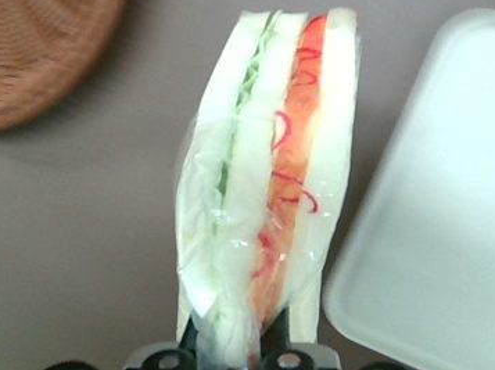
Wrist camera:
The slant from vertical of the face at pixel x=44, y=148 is 90°.
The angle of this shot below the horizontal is 72°.
